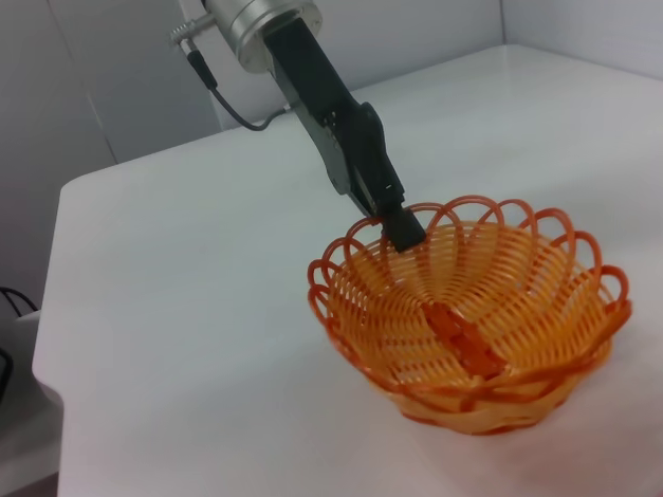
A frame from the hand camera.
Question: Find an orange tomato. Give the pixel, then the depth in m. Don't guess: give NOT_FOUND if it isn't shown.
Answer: NOT_FOUND

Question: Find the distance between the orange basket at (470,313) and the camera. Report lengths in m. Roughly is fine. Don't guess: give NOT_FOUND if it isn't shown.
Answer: About 0.35 m

